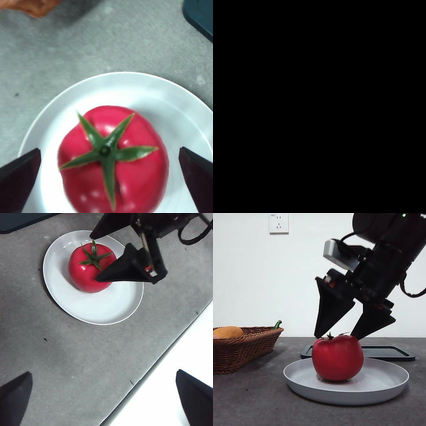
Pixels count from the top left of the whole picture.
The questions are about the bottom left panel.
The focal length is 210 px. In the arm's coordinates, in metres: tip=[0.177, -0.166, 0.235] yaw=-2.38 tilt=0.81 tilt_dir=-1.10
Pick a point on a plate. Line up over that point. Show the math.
Plate: pixel (92, 309)
Spot straight below the gripper: (63, 401)
Gap right in the picture: about 0.038 m
Gap up in the picture: about 0.153 m
Picture right, in the arm's axes = (cos(yaw), sin(yaw)) = (cos(-2.38), sin(-2.38)) = (-0.724, -0.690)
Picture up, in the arm's axes = (-sin(yaw), cos(yaw)) = (0.690, -0.724)
Move = gap right * picture right + gap up * picture up = 0.038 * (-0.724, -0.690) + 0.153 * (0.690, -0.724) = (0.078, -0.137) m
Goal = tip + move = (0.177, -0.166) + (0.078, -0.137) = (0.255, -0.303) m
Length of the move = sqrt(0.078^2 + (-0.137)^2) = 0.158 m
Lined up before moving (within 0.02 m)? 0.158 >= 0.02, so no
